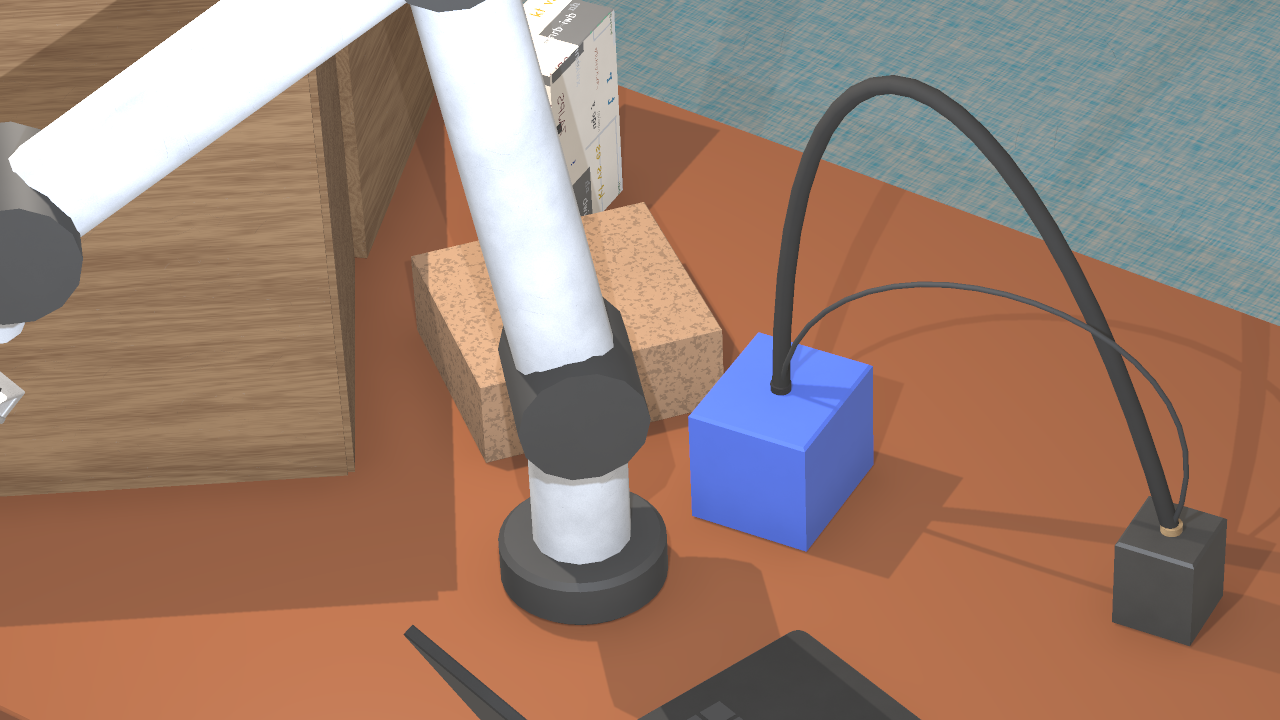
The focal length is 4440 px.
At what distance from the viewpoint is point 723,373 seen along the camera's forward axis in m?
2.99

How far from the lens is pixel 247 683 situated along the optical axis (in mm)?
2798

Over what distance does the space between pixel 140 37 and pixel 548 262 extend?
295mm

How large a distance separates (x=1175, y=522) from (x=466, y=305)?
522 mm

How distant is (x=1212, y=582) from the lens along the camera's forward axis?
2797 millimetres

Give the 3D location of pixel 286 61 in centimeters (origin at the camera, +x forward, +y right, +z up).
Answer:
(254.6, -20.2, 17.1)

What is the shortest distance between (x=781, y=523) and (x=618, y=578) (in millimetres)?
125

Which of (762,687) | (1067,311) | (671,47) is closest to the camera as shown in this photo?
(762,687)

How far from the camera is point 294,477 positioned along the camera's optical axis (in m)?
2.96

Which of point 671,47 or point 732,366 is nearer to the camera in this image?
point 732,366

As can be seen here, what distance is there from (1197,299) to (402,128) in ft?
1.93

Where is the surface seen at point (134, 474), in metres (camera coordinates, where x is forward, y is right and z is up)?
(2.948, -0.335, -0.076)

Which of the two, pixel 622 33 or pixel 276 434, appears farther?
pixel 622 33

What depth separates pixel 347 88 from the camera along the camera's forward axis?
3058 millimetres

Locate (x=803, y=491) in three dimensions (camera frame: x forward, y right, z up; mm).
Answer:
(2846, 105, -84)

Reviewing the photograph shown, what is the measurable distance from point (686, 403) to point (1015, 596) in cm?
28.6

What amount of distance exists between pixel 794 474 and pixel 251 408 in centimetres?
36.5

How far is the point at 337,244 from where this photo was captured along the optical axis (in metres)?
2.91

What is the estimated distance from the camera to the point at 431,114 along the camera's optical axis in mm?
3290

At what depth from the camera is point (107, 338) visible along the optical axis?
9.444 ft

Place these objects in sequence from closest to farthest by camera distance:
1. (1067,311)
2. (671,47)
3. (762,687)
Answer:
(762,687) → (1067,311) → (671,47)

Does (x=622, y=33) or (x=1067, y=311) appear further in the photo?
(x=622, y=33)

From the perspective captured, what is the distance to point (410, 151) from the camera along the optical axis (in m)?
3.25
